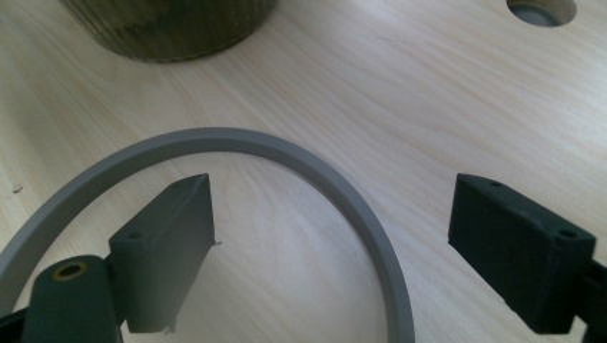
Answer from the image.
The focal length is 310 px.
lens-to-surface at x=533, y=229 distance: 69 mm.
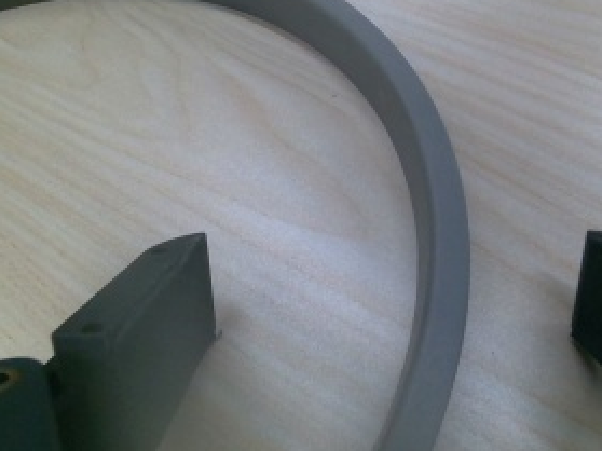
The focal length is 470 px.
lens-to-surface at x=378, y=391 distance: 94 mm.
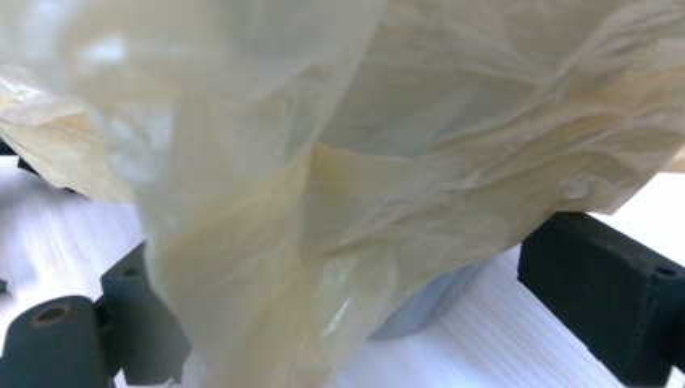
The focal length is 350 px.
lens-to-surface at x=81, y=316 distance: 59 mm.
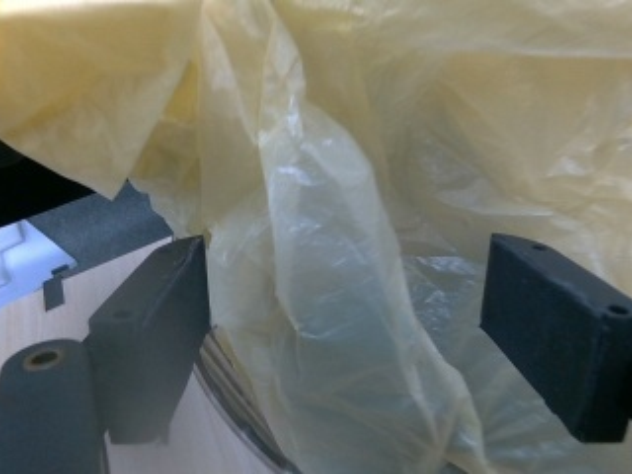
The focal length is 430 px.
lens-to-surface at x=141, y=342 distance: 69 mm.
